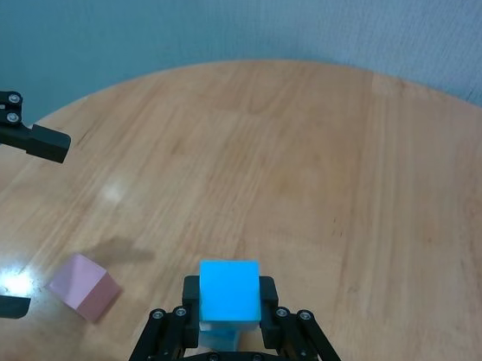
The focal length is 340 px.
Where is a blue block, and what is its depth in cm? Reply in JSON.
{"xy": [229, 282], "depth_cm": 15.4}
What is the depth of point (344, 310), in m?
0.222
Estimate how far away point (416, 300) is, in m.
0.222
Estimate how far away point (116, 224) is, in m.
0.284
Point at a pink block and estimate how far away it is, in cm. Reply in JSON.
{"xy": [81, 282], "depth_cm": 21.9}
